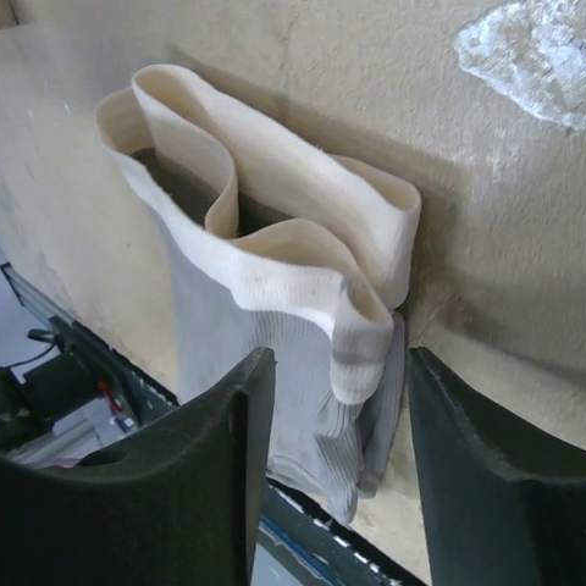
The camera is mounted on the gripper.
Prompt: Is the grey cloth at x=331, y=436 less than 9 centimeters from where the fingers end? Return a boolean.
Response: true

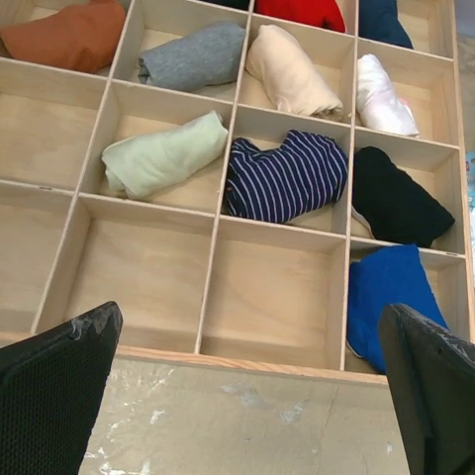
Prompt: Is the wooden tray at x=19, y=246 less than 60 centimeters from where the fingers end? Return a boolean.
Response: true

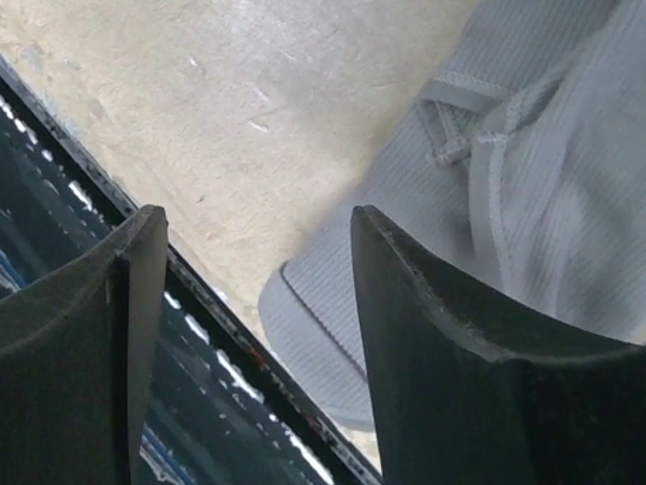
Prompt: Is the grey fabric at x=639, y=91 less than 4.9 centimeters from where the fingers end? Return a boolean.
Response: false

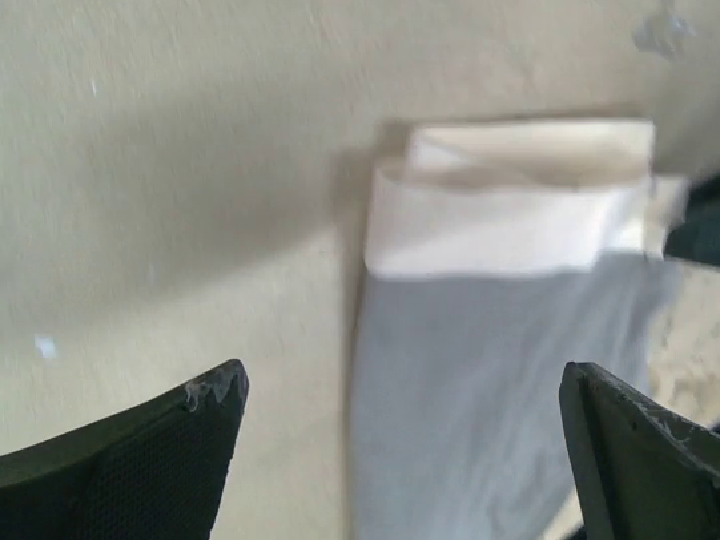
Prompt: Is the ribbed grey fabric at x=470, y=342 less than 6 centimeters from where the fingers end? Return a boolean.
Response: false

